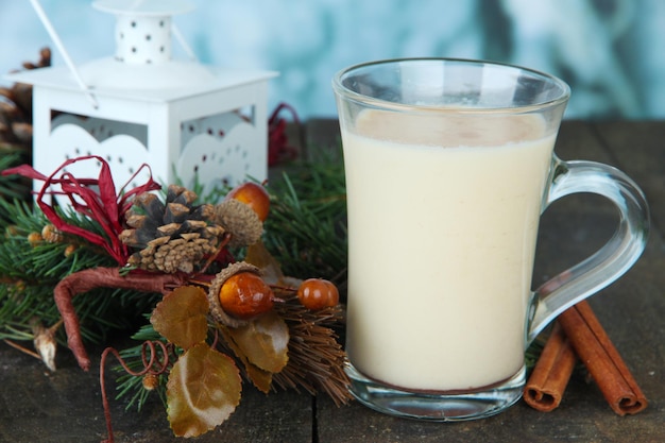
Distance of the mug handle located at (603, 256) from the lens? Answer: 50cm
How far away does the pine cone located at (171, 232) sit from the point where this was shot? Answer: 47cm
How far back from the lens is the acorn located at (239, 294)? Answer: 45cm
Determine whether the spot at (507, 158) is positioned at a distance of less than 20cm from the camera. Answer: nope
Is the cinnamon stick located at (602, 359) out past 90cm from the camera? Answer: nope
